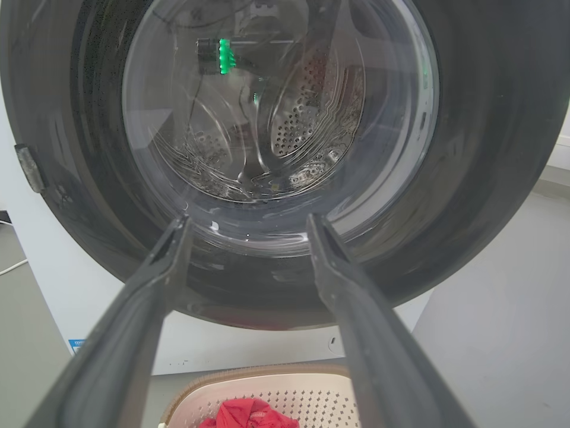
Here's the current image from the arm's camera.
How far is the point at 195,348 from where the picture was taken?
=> approximately 49cm
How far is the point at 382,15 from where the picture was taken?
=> approximately 30cm
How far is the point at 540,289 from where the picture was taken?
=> approximately 85cm
